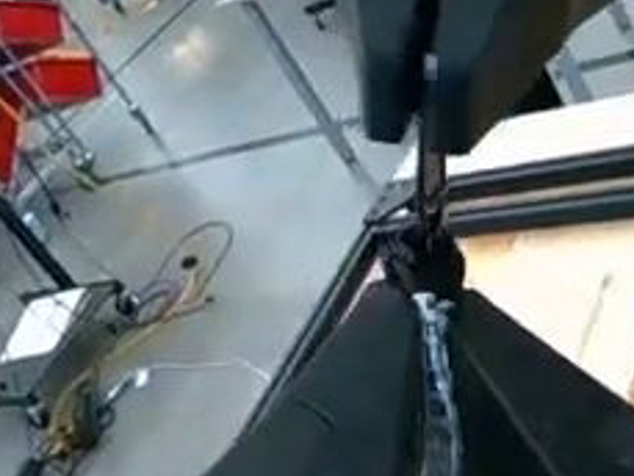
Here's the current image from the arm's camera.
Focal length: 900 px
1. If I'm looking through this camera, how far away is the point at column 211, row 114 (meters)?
4.59 meters
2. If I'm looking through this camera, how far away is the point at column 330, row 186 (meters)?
3.35 meters
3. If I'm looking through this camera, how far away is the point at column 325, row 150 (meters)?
3.62 meters
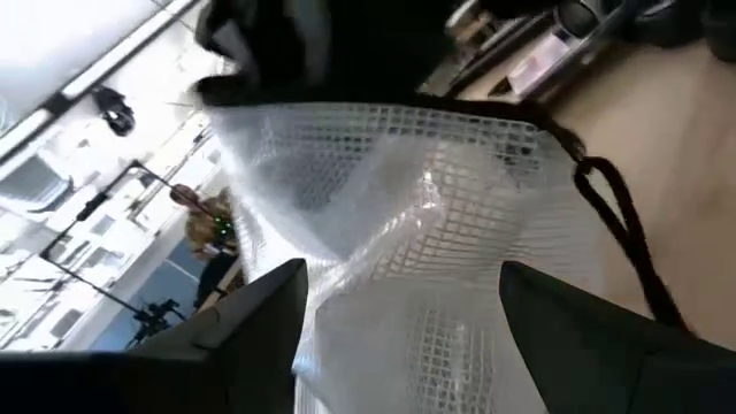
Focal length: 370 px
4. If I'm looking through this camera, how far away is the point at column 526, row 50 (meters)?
0.54 meters
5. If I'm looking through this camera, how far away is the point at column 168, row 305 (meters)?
2.86 meters
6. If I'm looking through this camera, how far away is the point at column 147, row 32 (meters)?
2.81 meters
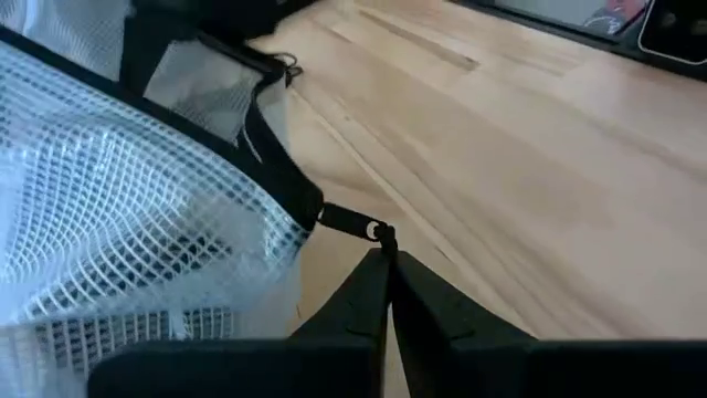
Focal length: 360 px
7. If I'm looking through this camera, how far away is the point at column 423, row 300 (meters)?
0.07 meters
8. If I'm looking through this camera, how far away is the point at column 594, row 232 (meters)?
0.19 meters
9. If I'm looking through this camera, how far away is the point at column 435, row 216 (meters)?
0.22 meters
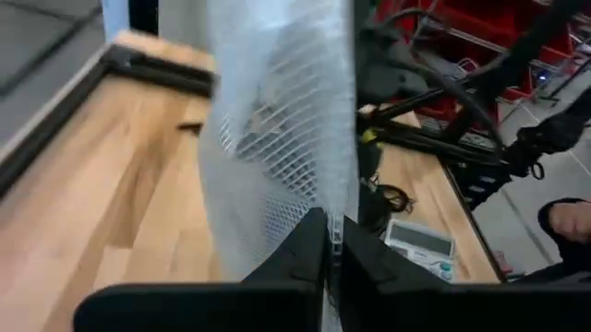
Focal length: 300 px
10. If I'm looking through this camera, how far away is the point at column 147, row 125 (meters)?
0.49 meters
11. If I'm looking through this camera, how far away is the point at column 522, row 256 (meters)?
2.16 meters
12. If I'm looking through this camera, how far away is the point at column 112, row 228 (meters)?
0.36 meters
